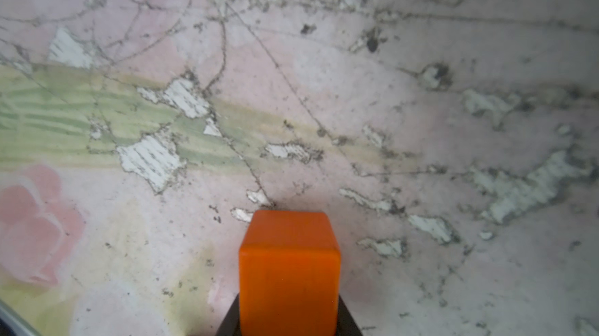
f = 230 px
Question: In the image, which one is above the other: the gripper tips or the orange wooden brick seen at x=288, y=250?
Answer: The orange wooden brick seen at x=288, y=250

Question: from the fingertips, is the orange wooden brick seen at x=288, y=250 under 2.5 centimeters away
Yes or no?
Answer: No

